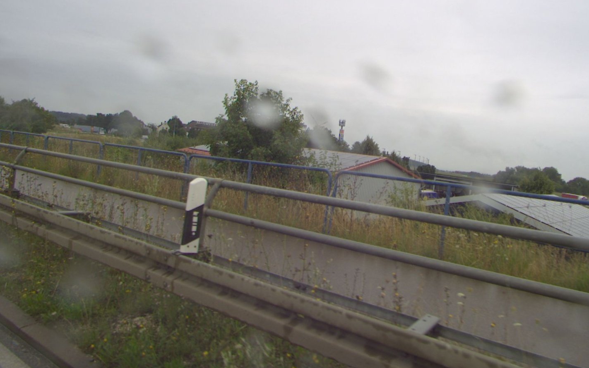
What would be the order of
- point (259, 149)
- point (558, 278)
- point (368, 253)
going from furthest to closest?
point (259, 149), point (368, 253), point (558, 278)

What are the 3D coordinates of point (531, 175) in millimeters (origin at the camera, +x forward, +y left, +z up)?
(53973, -32929, 1134)

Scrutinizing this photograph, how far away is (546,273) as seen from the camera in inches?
199

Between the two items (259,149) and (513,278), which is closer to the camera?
(513,278)

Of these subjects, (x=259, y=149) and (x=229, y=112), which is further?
(x=229, y=112)

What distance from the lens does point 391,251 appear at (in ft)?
20.0

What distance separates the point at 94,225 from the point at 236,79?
541 inches

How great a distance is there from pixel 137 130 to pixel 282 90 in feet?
42.1

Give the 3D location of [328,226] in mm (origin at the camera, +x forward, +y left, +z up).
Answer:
(7059, -590, -706)

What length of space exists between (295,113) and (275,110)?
186cm

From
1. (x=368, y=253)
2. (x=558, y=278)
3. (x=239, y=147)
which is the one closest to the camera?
(x=558, y=278)

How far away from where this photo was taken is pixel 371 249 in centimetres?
633

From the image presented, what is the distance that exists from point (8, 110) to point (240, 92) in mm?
35475

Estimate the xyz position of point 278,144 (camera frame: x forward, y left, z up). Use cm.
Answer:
(1613, 60, 147)

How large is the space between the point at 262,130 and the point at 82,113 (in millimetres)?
36292

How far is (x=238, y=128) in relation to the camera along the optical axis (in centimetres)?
1674

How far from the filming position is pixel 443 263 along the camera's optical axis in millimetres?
5684

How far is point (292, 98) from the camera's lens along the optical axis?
17.4 m

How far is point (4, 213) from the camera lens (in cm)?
509

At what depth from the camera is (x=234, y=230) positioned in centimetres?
807

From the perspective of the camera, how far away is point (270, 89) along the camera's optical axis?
56.8 feet

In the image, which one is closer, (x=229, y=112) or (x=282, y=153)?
(x=282, y=153)

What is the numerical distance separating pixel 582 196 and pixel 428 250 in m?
2.10
